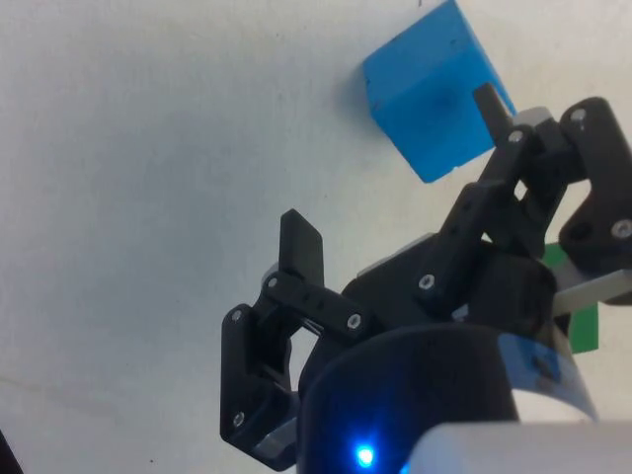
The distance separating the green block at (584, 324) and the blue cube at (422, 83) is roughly 188 mm.
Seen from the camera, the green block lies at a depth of 348 mm.
